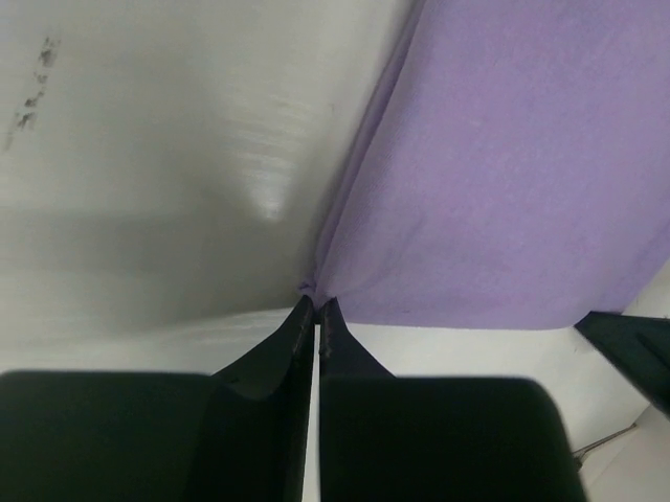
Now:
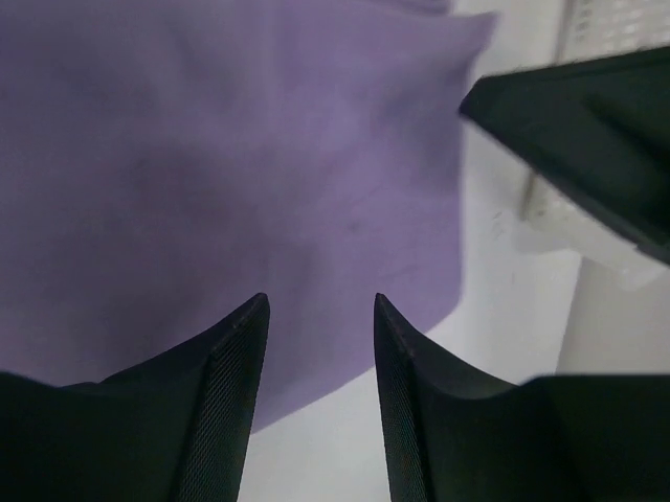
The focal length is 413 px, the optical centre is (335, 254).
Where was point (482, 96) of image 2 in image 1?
moved
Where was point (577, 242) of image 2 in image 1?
out of view
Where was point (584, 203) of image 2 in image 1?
moved
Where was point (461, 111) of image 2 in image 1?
moved
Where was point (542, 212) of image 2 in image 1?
out of view
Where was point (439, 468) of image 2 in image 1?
on the gripper
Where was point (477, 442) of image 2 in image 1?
on the gripper
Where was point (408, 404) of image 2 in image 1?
on the gripper
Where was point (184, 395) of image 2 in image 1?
on the gripper
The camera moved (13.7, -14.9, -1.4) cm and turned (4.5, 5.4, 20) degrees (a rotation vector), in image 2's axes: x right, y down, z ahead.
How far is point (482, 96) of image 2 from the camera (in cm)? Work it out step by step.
Same point in image 1: it moved, so can't triangulate
Depth ~ 13.0 cm
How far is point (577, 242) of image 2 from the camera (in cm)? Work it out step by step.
Same point in image 1: out of view, so can't triangulate
Depth ~ 37.7 cm
